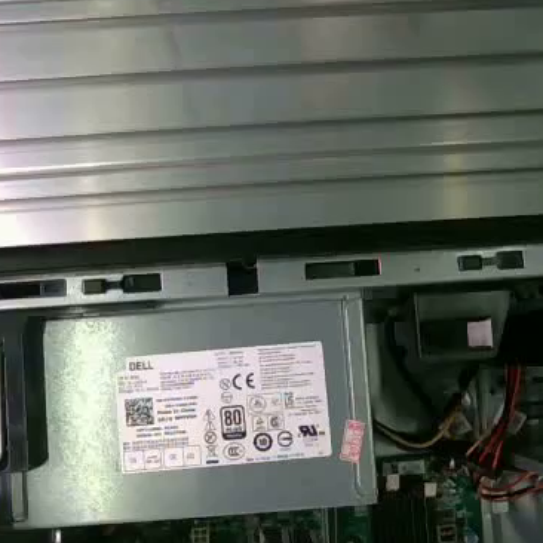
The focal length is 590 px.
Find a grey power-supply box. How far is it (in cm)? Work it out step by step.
Pixel: (205, 410)
Endpoints: (48, 421), (369, 397)
Size in pixels = sqrt((369 - 48)^2 + (421 - 397)^2) = 322 px
Actual size ≈ 11.8 cm
Distance from the camera = focal length * actual size / size in pixels = 590 * 11.8 / 322 = 21.6 cm
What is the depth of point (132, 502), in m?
0.214
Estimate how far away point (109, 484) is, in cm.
21.4
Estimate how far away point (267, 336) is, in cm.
21.8
